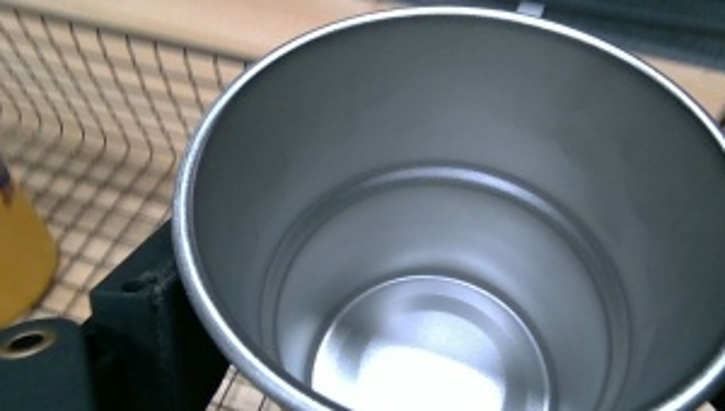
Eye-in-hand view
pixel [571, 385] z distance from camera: 4 in.
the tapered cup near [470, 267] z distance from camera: 5 in.
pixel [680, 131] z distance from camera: 3 in.
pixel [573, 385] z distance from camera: 4 in.
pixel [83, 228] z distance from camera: 10 in.
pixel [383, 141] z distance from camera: 4 in.
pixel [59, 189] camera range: 10 in.
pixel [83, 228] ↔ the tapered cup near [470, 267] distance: 8 in.
